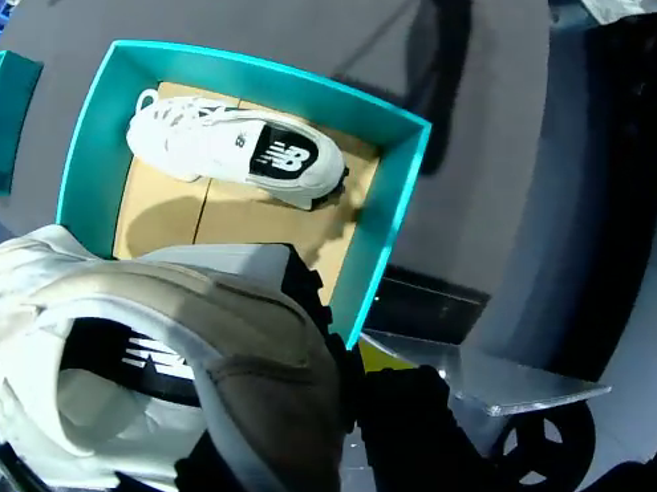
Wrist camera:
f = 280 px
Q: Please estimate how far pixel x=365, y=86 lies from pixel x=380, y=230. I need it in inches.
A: 8.8
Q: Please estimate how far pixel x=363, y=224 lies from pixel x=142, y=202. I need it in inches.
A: 12.6
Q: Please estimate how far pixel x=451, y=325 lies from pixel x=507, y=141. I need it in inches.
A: 13.1
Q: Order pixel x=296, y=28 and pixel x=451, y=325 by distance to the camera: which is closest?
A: pixel x=296, y=28
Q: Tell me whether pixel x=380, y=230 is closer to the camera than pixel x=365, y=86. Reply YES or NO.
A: YES.
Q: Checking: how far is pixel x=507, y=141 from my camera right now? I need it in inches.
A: 15.1
